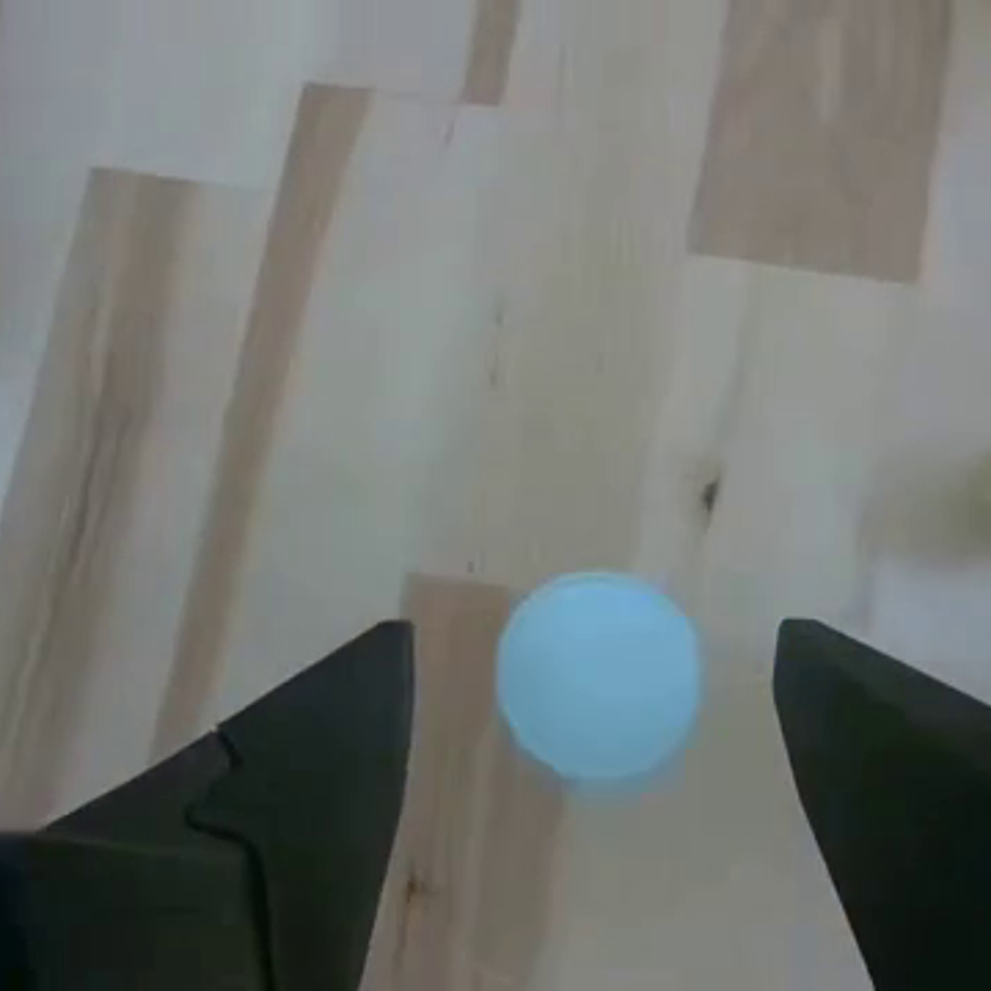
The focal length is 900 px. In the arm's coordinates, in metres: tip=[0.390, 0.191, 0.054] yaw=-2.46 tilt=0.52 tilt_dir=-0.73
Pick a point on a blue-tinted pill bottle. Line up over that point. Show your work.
Blue-tinted pill bottle: pixel (598, 675)
Going straight down, the gripper lands at: (601, 652)
Offset right in the image ≈ 0.000 m
Offset up in the image ≈ -0.003 m
Image right, in the arm's axes = (cos(yaw), sin(yaw)) = (cos(-2.46), sin(-2.46)) = (-0.777, -0.630)
Image up, in the arm's axes = (-sin(yaw), cos(yaw)) = (0.630, -0.777)
Move = offset right * image right + offset up * image up = 0.000 * (-0.777, -0.630) + (-0.003) * (0.630, -0.777) = (-0.002, 0.002) m
New position = tip + move = (0.390, 0.191) + (-0.002, 0.002) = (0.388, 0.193) m
Distance to move = sqrt((-0.002)^2 + 0.002^2) = 0.003 m
Already lined up (within 0.02 m)? 0.003 < 0.02, so yes
